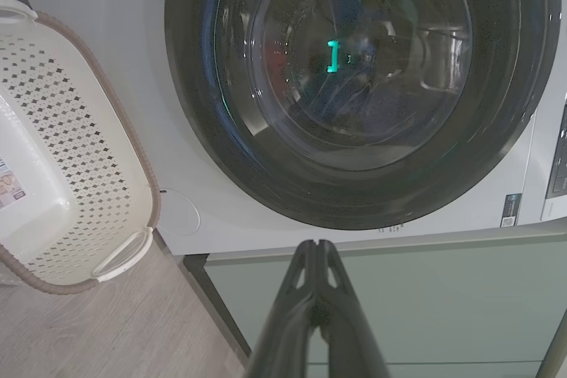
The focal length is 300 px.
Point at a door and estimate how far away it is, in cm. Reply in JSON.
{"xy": [242, 181], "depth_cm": 48.3}
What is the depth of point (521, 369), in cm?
76.5
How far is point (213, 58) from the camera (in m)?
0.406
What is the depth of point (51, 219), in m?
0.444
